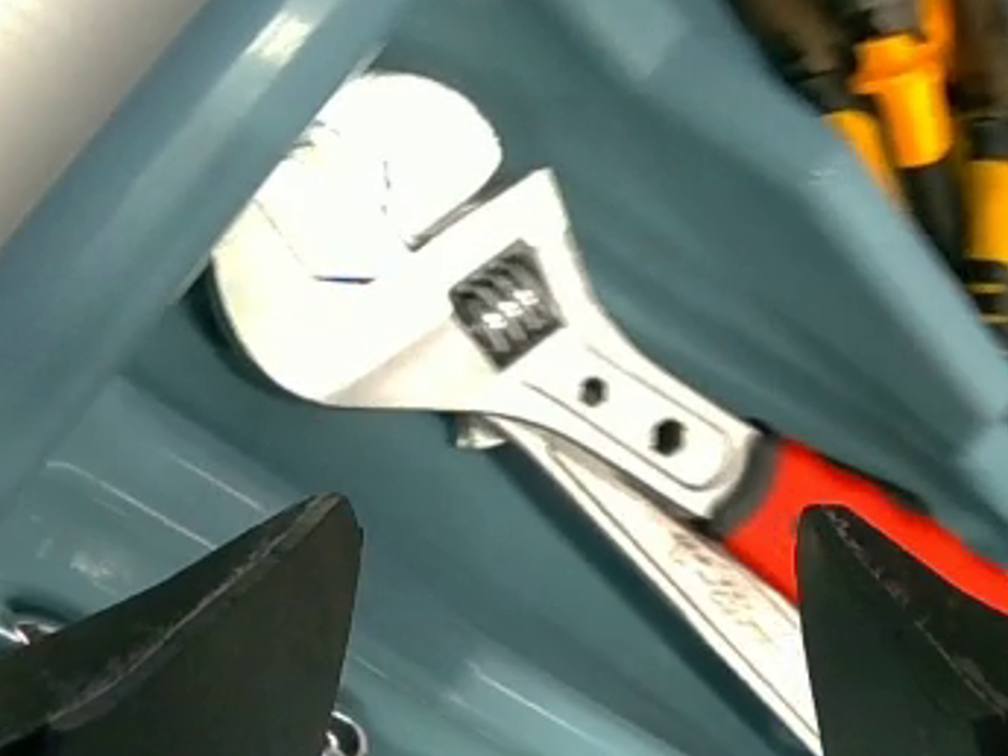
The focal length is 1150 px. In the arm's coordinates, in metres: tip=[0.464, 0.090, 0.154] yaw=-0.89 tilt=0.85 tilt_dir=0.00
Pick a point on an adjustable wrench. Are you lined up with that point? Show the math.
Adjustable wrench: pixel (546, 361)
Where the gripper would land if lowered vertically: (340, 393)
Error right in the picture ≈ 0.042 m
Error up in the picture ≈ 0.001 m
Picture right, in the arm's axes = (cos(yaw), sin(yaw)) = (cos(-0.89), sin(-0.89)) = (0.629, -0.777)
Picture up, in the arm's axes = (-sin(yaw), cos(yaw)) = (0.777, 0.629)
Move = error right × picture right + error up × picture up = 0.042 × (0.629, -0.777) + 0.001 × (0.777, 0.629) = (0.027, -0.032) m
Target = tip + move = (0.464, 0.090) + (0.027, -0.032) = (0.491, 0.058) m
Length of the move = √(0.027² + (-0.032)²) = 0.042 m
Lined up (within 0.02 m)? 0.042 ≥ 0.02, so no
